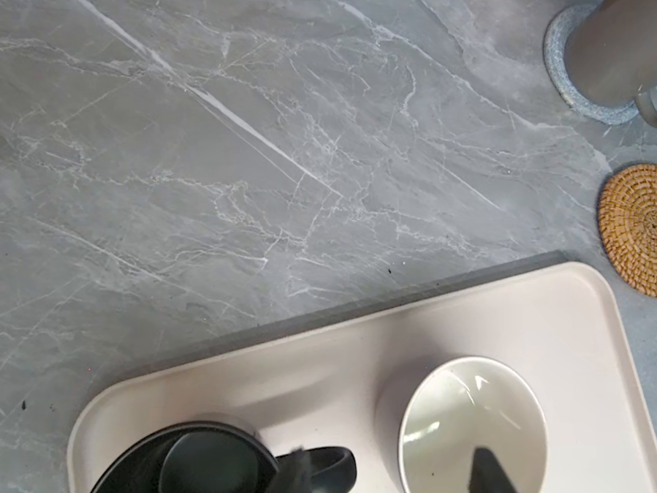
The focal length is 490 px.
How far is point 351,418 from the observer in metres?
0.34

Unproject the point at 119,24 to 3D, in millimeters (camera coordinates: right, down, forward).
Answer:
(-149, -152, 367)

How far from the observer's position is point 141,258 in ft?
1.14

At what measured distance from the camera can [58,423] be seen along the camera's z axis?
329 mm

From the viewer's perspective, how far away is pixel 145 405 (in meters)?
0.33

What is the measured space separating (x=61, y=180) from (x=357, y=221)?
19.8 centimetres

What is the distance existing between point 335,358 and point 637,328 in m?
0.25

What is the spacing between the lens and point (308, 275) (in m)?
0.36

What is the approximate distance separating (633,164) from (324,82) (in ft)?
0.91

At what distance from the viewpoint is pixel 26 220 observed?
34.2cm

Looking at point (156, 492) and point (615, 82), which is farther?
point (615, 82)

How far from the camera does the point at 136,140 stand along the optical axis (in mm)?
357

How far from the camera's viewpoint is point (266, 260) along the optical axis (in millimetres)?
354

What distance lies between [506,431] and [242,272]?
0.646 feet

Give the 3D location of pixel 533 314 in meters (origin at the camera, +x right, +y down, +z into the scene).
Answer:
(0.158, 0.048, 0.365)

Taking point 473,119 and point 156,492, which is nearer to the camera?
point 156,492

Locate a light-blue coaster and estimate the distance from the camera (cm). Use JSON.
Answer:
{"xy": [567, 72], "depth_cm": 39.5}
